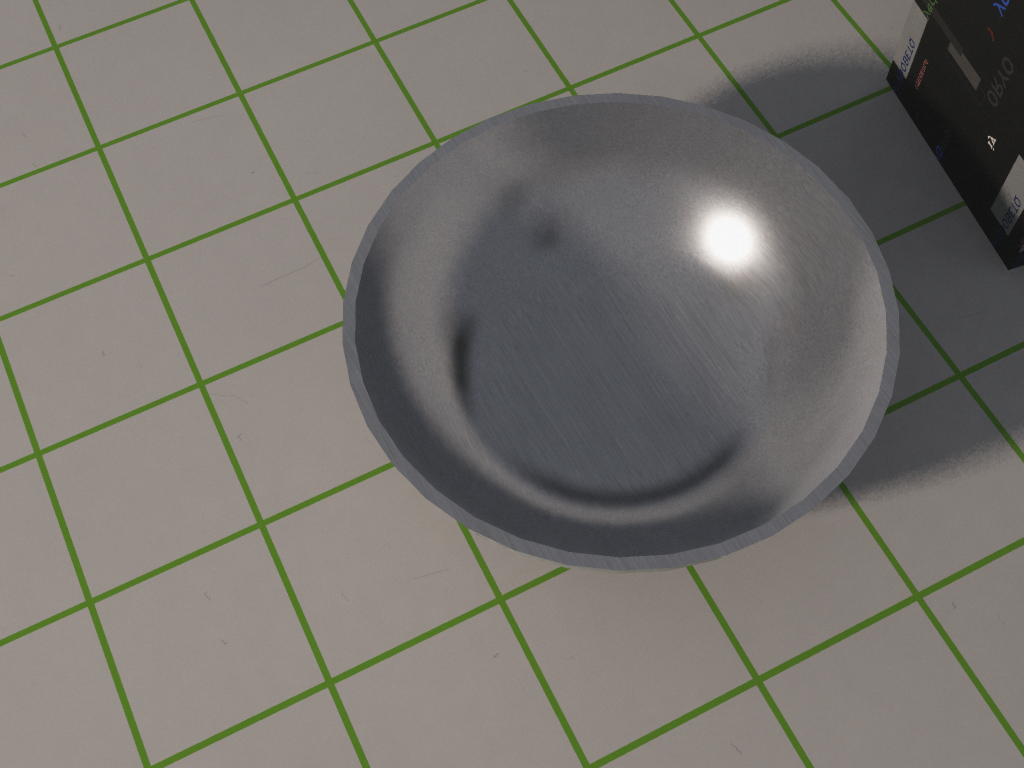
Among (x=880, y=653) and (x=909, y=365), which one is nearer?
(x=880, y=653)

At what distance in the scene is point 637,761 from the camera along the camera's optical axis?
0.29 metres

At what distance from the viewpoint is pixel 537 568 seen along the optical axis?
12.30 inches

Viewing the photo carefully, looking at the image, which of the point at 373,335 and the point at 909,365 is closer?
the point at 373,335

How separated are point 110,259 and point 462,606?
14.7 centimetres

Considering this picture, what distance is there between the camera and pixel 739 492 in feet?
1.00

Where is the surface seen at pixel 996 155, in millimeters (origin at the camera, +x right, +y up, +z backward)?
(131, 62, -338)

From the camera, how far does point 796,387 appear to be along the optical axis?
319mm

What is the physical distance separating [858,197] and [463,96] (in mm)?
123

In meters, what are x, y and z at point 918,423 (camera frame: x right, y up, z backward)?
(0.107, -0.010, -0.329)

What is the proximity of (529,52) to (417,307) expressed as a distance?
11.2 centimetres

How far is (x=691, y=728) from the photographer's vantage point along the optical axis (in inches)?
11.53

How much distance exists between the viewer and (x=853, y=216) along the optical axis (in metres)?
0.31

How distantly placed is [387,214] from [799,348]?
0.11m

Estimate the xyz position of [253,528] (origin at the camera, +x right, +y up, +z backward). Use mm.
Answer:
(-66, -37, -320)

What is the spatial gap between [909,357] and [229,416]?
0.603ft

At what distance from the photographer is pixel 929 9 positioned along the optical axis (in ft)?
1.14

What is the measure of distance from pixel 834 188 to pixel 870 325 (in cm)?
3.7

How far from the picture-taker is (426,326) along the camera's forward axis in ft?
1.07

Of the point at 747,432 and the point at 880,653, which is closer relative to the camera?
the point at 880,653

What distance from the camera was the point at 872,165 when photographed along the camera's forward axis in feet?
1.21
